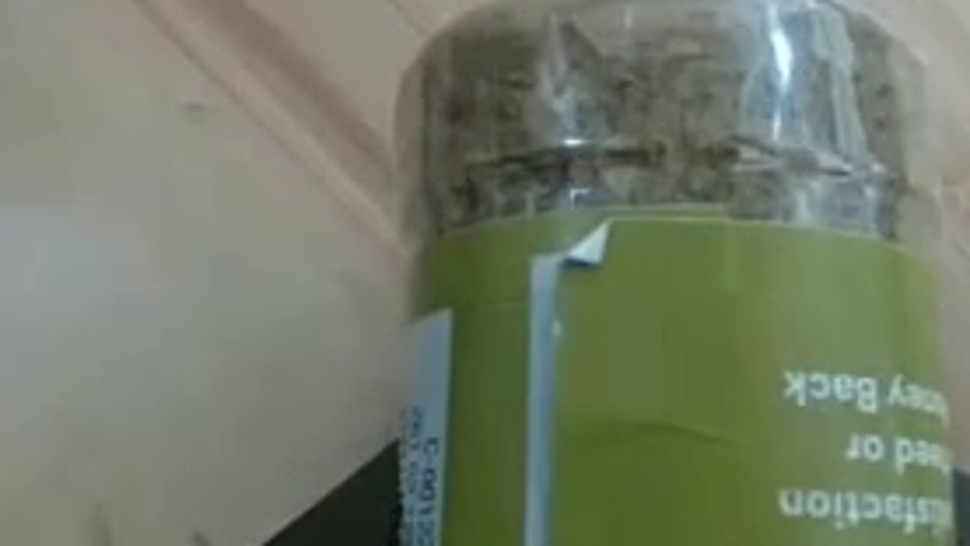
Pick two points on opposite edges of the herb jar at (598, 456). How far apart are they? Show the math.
Physical span: about 3.7 cm
Endpoints: (400, 456), (950, 456)
Apparent span = 950 - 400 = 550 px
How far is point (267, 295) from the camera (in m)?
0.121
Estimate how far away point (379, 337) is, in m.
0.119
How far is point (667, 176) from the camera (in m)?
0.074
